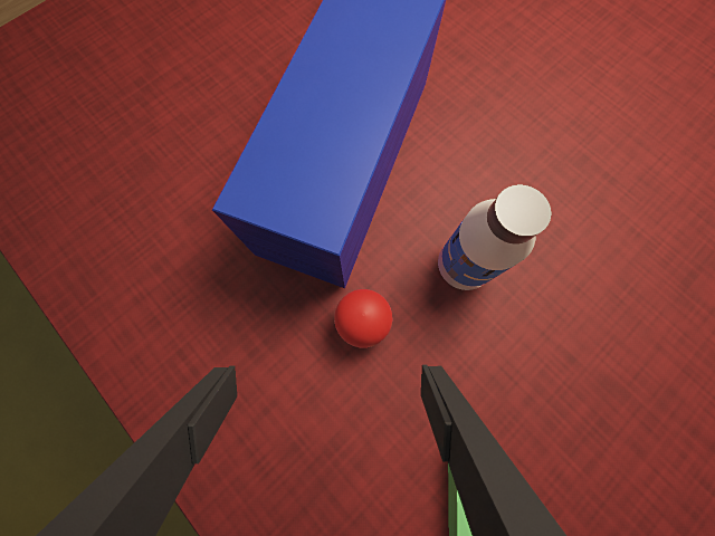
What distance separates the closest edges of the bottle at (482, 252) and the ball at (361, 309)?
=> around 2.1 inches
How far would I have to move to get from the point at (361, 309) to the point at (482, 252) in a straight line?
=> around 3.4 inches
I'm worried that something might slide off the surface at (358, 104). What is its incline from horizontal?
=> around 0 deg
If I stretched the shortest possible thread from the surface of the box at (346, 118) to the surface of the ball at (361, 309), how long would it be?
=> around 0.4 inches
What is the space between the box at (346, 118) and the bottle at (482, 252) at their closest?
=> around 2.5 inches
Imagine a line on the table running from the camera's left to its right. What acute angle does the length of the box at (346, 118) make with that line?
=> around 69 deg
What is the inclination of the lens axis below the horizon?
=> around 75 deg
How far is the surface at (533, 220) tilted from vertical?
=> around 90 deg
